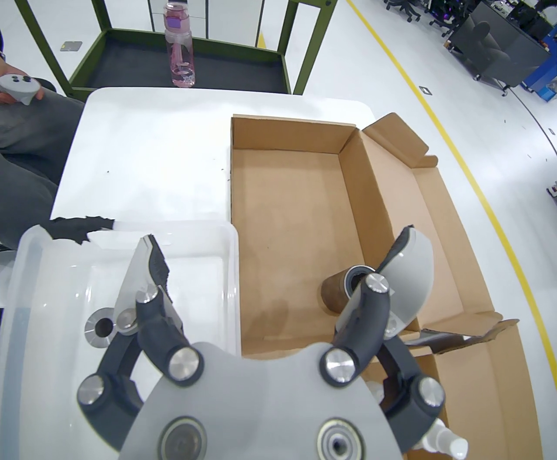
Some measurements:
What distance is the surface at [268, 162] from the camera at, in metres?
0.368 metres
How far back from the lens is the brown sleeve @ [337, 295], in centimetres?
24.9 centimetres
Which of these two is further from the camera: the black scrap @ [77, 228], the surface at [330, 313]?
The surface at [330, 313]
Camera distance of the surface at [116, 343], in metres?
0.076 metres
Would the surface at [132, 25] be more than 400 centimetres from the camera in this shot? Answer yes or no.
No
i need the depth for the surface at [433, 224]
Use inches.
15.8 inches
